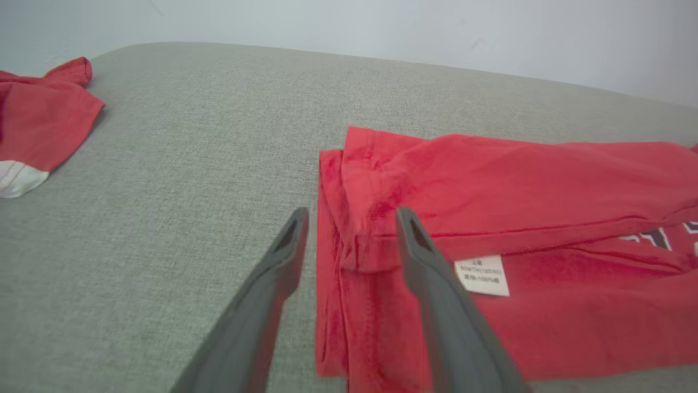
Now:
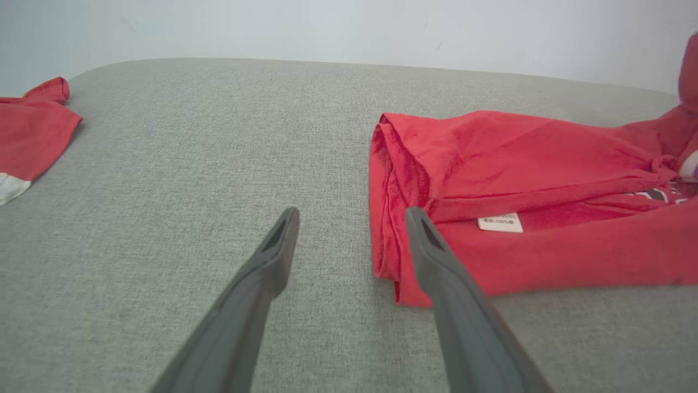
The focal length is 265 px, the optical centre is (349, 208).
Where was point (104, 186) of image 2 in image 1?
[127, 184]
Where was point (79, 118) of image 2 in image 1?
[102, 104]
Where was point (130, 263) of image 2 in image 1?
[154, 276]
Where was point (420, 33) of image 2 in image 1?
[457, 30]
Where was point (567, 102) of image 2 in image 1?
[621, 120]
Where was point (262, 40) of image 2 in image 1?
[291, 28]
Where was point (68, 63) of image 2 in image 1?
[90, 40]
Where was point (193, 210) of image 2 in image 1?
[224, 220]
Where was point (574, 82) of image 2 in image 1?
[624, 96]
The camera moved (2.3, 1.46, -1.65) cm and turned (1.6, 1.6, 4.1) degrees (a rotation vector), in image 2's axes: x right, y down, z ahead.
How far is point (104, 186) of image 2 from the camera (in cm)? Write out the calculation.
Match in image 1: (127, 184)
Lens distortion: too large to triangulate
Depth ≈ 17.3 cm
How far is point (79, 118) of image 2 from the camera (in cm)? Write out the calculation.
Match in image 1: (102, 104)
Lens distortion: too large to triangulate
Depth ≈ 21.5 cm
